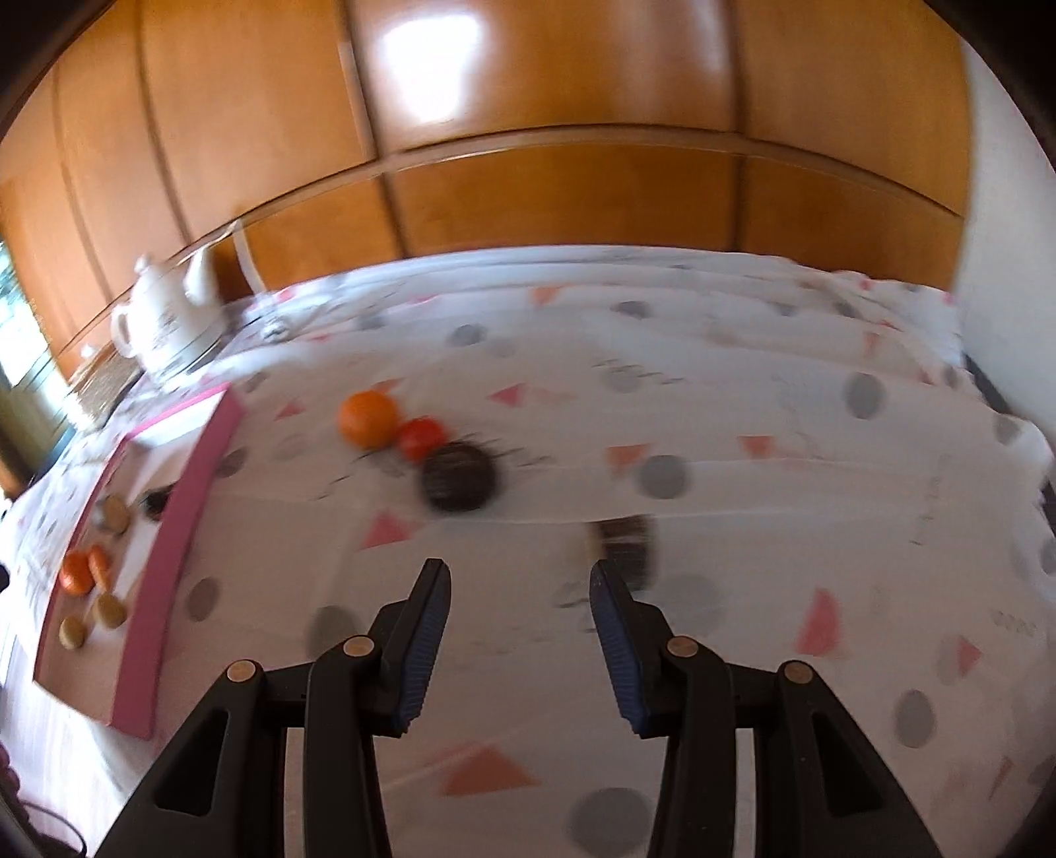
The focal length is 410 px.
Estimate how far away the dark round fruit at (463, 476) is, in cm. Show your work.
Physical size ≈ 4.0 cm
Edges: (421, 479), (497, 474)
Size in pixels = √((497 − 421)² + (479 − 474)²) = 76 px
Distance from the camera = focal length × physical size / size in pixels = 410 × 4.0 / 76 = 21.6 cm
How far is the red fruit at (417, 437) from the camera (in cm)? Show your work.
Physical size ≈ 2.9 cm
Edges: (400, 451), (439, 422)
Size in pixels = √((439 − 400)² + (451 − 422)²) = 49 px
Distance from the camera = focal length × physical size / size in pixels = 410 × 2.9 / 49 = 24.3 cm
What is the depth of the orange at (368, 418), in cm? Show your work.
Physical size ≈ 3.6 cm
Edges: (359, 447), (377, 391)
Size in pixels = √((377 − 359)² + (447 − 391)²) = 59 px
Distance from the camera = focal length × physical size / size in pixels = 410 × 3.6 / 59 = 25.0 cm
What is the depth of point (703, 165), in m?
0.303
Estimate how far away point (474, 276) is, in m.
0.389
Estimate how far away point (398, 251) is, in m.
0.431
